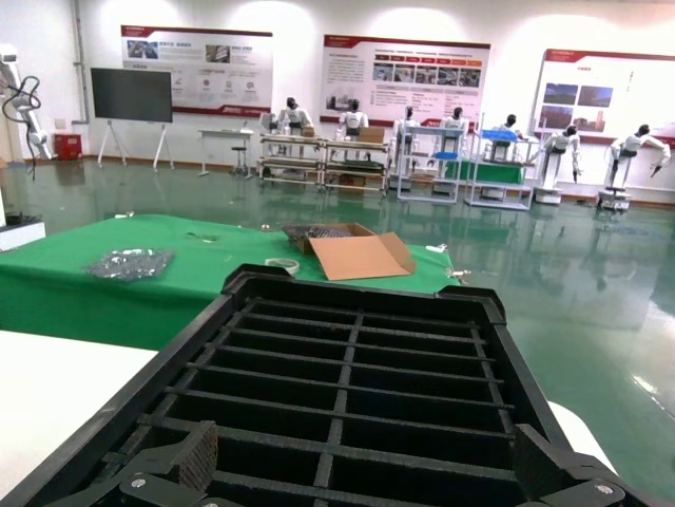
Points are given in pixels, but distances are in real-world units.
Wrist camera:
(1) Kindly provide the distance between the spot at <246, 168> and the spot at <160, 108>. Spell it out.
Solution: One hundred sixty-eight centimetres.
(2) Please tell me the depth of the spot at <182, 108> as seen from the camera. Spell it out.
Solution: Seven hundred seventeen centimetres.
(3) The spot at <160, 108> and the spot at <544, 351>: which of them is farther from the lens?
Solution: The spot at <160, 108>.
